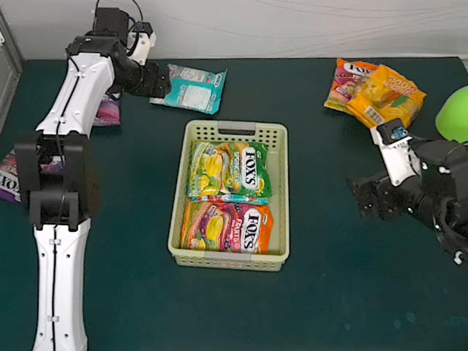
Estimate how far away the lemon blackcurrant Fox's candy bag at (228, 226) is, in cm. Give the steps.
Real size: about 9.2 cm
Edge pixels: (226, 250), (229, 201)
Size in pixels = sqrt((229 - 226)^2 + (250 - 201)^2) = 49 px
Focal length: about 490 px
Depth = focal length * real size / size in pixels = 490 * 9.2 / 49 = 92.0 cm
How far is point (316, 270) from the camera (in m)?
0.91
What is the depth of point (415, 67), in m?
1.15
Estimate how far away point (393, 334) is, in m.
0.83
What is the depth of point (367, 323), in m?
0.84
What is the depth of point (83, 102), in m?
0.69
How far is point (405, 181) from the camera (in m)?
0.71
